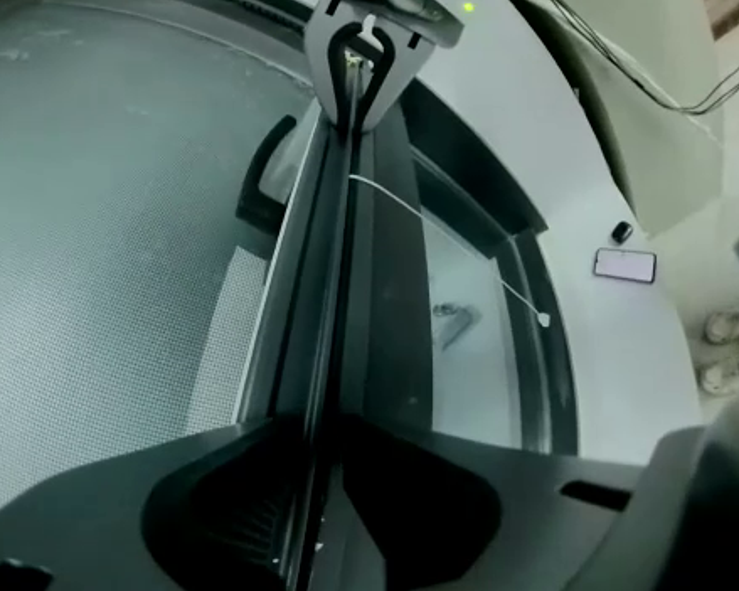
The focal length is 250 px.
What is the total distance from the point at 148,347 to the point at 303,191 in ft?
0.47

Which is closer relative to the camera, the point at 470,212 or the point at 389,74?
the point at 389,74

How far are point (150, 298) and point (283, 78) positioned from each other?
1.372 ft

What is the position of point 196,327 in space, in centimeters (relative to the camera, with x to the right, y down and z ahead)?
(-11.8, 2.2, 14.8)

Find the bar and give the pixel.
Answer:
(330,293)

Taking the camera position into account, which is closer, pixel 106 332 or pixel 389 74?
pixel 106 332

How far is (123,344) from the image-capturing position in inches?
4.39

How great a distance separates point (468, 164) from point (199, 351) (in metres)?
0.67

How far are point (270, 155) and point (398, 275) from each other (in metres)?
0.16

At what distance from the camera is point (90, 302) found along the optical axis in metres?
0.10

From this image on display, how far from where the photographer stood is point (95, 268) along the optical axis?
10.9 centimetres

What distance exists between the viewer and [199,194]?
0.18m

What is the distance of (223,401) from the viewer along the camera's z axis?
143mm

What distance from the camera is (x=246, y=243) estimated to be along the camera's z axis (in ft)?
0.64

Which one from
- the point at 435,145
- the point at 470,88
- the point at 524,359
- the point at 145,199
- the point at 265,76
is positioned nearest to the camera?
the point at 145,199

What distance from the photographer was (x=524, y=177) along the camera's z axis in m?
0.62

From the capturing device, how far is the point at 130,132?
0.15m

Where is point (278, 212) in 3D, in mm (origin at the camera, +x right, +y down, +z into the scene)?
(-69, -66, 184)
